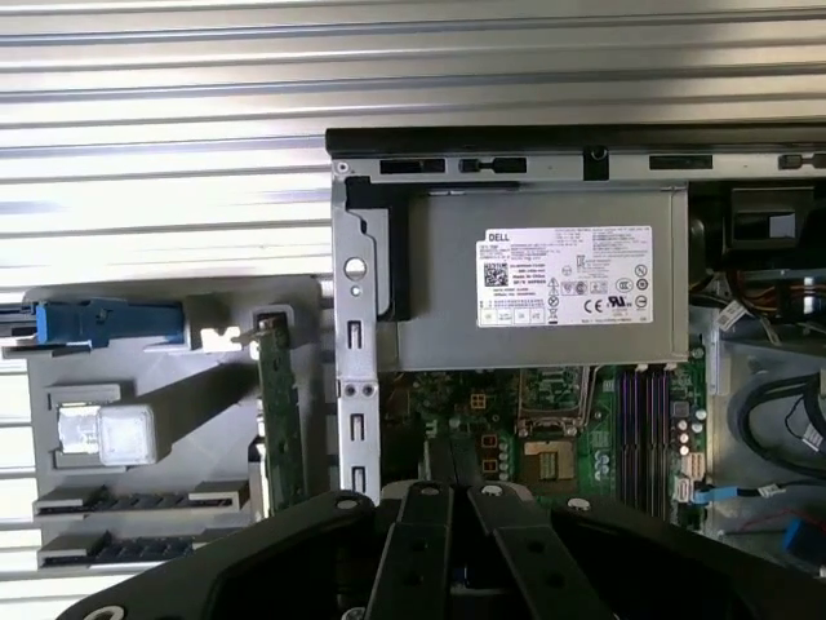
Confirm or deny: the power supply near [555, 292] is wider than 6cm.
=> yes
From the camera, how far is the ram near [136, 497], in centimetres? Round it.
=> roughly 37cm
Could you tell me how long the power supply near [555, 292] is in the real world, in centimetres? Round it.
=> roughly 12cm
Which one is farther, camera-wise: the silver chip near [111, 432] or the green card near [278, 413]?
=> the green card
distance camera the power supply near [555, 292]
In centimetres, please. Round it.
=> roughly 22cm
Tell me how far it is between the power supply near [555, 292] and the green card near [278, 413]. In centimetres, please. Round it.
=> roughly 19cm
